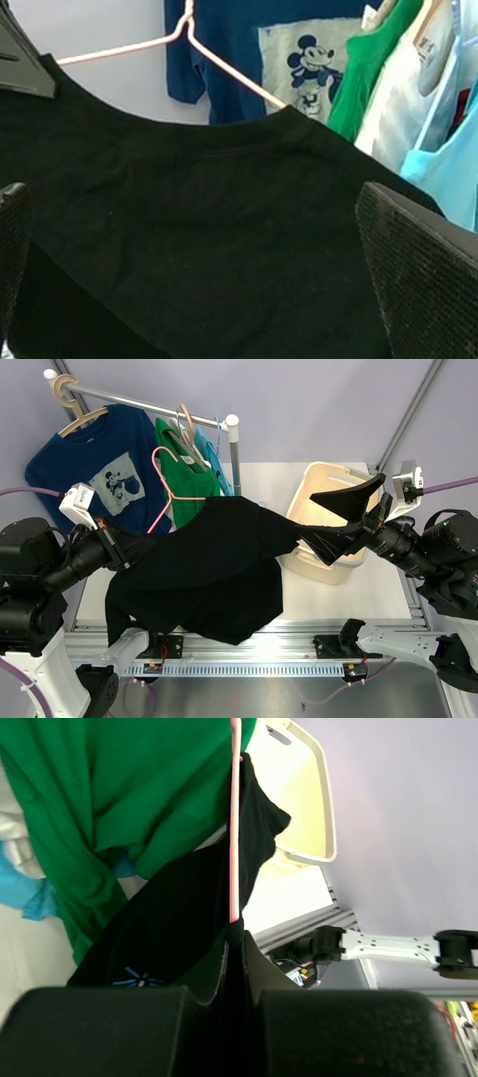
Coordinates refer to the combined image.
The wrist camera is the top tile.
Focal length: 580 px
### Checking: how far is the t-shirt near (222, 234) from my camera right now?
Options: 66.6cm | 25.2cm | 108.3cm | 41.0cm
41.0cm

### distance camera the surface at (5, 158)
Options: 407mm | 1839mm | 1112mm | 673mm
407mm

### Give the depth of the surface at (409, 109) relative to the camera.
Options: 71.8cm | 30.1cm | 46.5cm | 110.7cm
46.5cm

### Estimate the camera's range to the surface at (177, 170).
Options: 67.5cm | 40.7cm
40.7cm

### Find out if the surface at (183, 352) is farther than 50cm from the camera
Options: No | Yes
No

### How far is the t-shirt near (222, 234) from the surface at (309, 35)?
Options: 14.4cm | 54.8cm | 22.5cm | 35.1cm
54.8cm

